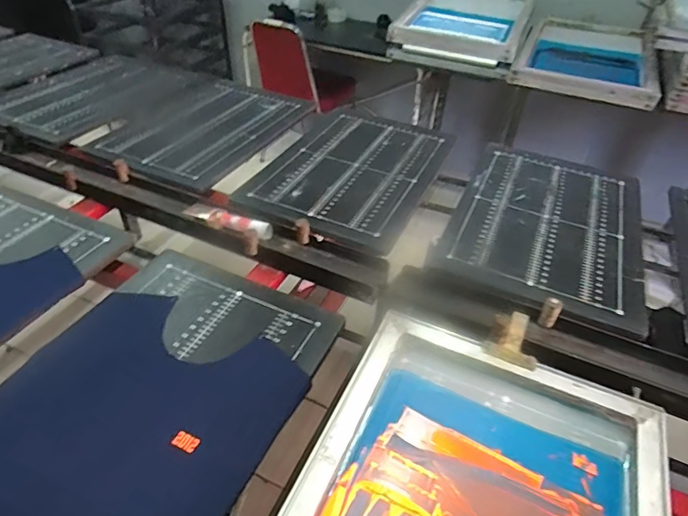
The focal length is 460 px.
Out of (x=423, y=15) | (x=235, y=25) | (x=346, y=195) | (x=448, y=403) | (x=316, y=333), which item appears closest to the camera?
(x=448, y=403)

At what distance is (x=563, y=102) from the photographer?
2277mm

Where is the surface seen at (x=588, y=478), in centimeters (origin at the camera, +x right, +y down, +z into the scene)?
(31.8, 28.6, 59.4)

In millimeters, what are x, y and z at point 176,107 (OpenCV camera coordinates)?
(-495, -442, 1348)

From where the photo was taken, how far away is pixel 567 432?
2.108 ft

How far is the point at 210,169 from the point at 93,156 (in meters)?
0.294

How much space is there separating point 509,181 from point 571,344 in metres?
0.495

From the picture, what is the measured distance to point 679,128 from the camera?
2028mm

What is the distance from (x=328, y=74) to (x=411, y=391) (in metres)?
1.862

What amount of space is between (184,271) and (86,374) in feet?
0.807

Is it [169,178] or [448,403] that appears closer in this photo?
[448,403]

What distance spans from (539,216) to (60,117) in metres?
1.252

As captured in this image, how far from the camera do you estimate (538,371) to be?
2.223 ft

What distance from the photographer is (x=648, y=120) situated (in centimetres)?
214.1

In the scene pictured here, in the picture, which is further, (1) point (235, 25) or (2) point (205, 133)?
(1) point (235, 25)

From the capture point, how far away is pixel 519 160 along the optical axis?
1.186 m

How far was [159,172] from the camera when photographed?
1.079 meters

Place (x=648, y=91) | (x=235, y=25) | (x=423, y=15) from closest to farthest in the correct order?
(x=648, y=91)
(x=423, y=15)
(x=235, y=25)

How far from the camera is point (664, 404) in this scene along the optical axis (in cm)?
65.8

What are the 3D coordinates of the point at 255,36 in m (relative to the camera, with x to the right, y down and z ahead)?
(-0.415, -1.043, 2.152)

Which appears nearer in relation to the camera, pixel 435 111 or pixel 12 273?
pixel 12 273

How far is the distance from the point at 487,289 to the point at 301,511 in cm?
49.8

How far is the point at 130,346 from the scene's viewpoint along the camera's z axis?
2.347 ft
